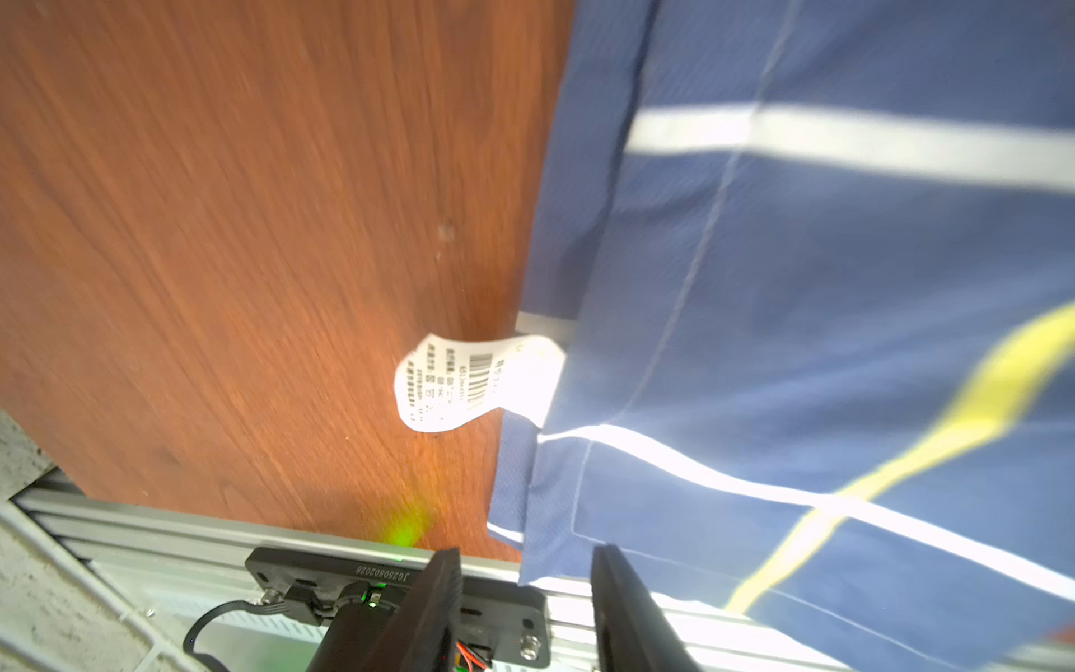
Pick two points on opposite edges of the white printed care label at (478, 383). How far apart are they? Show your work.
True span ≈ 5.7 cm
Edges: (395, 382), (556, 385)
Span in the image = √((556 - 395)² + (385 - 382)²) = 161 px
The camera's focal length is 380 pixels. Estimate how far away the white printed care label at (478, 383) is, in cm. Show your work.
Depth = focal length · true span / span in the image = 380 · 5.7 / 161 = 13.5 cm
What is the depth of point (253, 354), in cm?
17.3
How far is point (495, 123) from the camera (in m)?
0.105
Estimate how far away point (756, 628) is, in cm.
19.1
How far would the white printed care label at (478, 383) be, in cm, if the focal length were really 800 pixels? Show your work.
Depth = focal length · true span / span in the image = 800 · 5.7 / 161 = 28.3 cm
